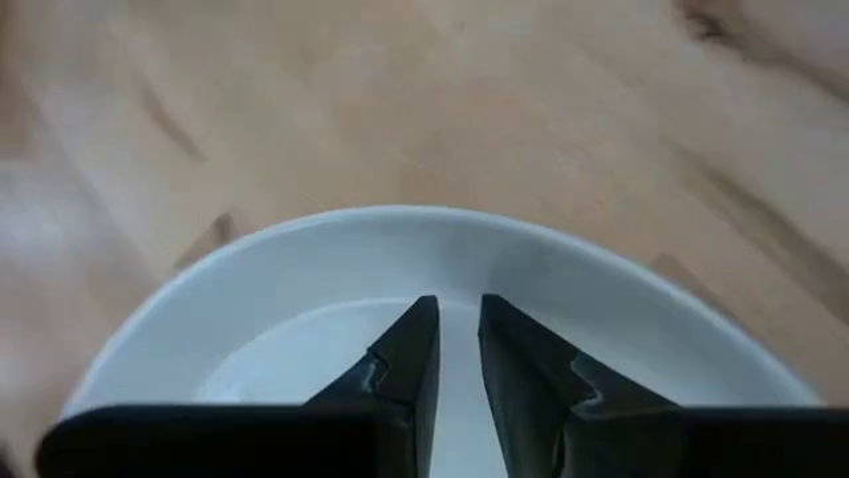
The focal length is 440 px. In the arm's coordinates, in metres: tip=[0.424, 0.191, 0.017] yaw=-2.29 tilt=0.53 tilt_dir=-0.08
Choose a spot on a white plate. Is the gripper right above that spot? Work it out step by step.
White plate: at (267, 319)
Where the gripper would land: (480, 307)
Error right in the image ≈ -0.067 m
Error up in the image ≈ -0.005 m
Image right, in the arm's axes = (cos(yaw), sin(yaw)) = (cos(-2.29), sin(-2.29)) = (-0.659, -0.752)
Image up, in the arm's axes = (-sin(yaw), cos(yaw)) = (0.752, -0.659)
Move = error right × image right + error up × image up = -0.067 × (-0.659, -0.752) + (-0.005) × (0.752, -0.659) = (0.040, 0.054) m
Target = tip + move = (0.424, 0.191) + (0.040, 0.054) = (0.464, 0.245) m
Length of the move = √(0.040² + 0.054²) = 0.067 m
Lined up (within 0.02 m)? 0.067 ≥ 0.02, so no
